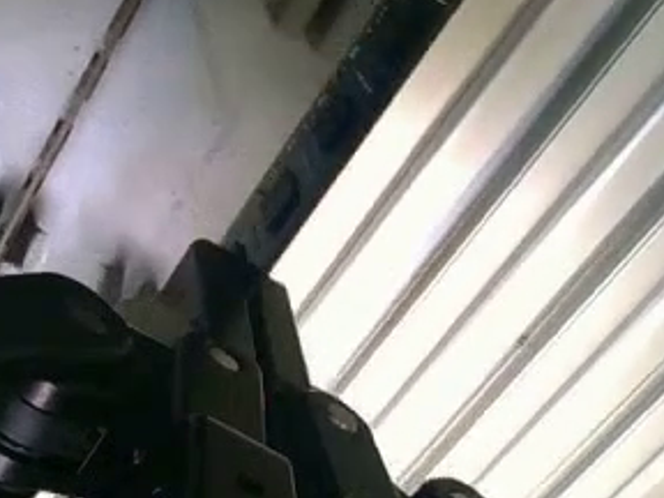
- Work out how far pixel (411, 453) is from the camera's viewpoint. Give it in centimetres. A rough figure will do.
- 27 cm
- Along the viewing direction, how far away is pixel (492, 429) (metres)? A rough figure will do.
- 0.27 m
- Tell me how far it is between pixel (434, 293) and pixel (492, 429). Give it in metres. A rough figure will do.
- 0.05 m
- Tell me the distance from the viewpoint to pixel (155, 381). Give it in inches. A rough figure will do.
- 4 in
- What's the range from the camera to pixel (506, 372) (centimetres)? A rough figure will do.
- 27 cm
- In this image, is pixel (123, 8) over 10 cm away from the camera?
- yes
